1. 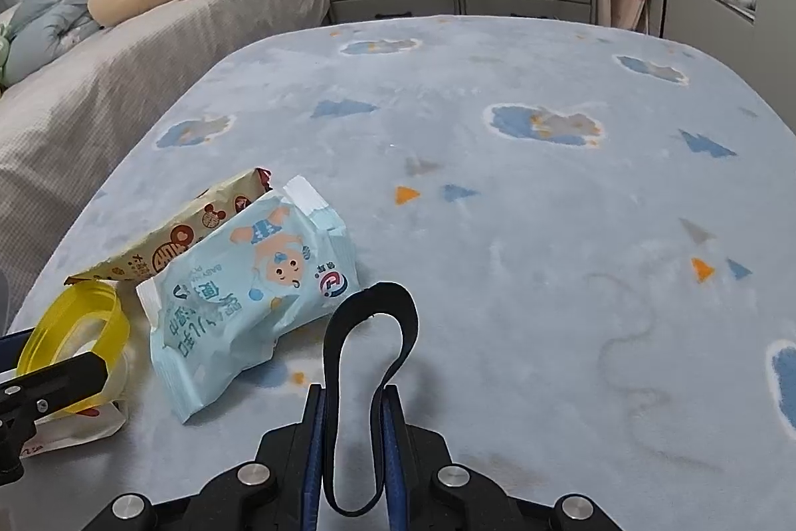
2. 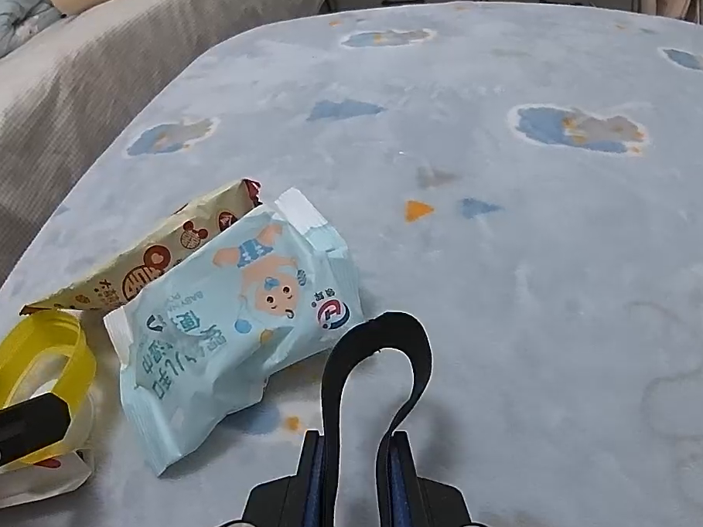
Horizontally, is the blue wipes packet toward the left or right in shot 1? left
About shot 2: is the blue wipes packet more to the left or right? left
